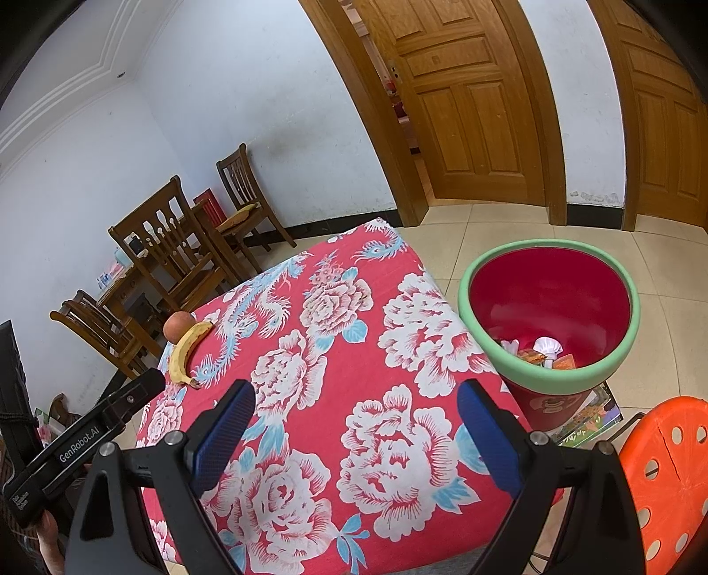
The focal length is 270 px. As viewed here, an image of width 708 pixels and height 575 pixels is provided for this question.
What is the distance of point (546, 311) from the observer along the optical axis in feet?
1.302

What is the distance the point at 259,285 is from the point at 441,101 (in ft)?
4.854

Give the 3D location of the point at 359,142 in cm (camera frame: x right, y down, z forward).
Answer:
(2.7, -92.6, 132.3)

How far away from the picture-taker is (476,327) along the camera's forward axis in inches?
10.69

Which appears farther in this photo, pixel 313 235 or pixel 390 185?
pixel 313 235

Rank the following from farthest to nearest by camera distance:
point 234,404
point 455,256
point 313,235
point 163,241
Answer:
1. point 313,235
2. point 455,256
3. point 163,241
4. point 234,404

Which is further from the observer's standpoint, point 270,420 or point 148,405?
point 148,405

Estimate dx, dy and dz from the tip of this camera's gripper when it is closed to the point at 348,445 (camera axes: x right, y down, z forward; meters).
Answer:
(-0.007, 0.090, 0.098)

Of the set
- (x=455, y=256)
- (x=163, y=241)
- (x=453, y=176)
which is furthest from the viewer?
(x=453, y=176)

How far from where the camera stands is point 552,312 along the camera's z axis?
0.390 meters

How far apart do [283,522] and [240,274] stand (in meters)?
1.542

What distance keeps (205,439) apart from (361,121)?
1.534 m

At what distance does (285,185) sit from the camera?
5.884 feet

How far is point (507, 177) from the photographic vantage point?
1278mm

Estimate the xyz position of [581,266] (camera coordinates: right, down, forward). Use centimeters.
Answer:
(34.0, -6.1, 29.9)

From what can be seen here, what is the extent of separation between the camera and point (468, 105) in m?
1.094

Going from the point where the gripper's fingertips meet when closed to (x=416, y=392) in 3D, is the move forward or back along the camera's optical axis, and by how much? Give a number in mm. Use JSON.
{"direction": "forward", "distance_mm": 111}

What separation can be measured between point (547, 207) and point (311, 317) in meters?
1.492

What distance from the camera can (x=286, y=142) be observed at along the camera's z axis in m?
1.504

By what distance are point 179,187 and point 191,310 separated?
603 millimetres

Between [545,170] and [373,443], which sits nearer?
[373,443]

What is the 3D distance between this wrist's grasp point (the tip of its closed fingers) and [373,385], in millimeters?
144

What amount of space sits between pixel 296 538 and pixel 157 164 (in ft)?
10.636

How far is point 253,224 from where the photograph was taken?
1.751 m

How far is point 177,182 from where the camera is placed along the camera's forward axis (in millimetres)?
947

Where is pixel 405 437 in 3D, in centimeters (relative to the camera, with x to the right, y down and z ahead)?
(4.4, 11.1, 21.3)

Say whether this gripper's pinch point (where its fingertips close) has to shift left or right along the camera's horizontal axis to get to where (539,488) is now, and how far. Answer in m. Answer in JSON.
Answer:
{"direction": "right", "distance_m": 0.049}
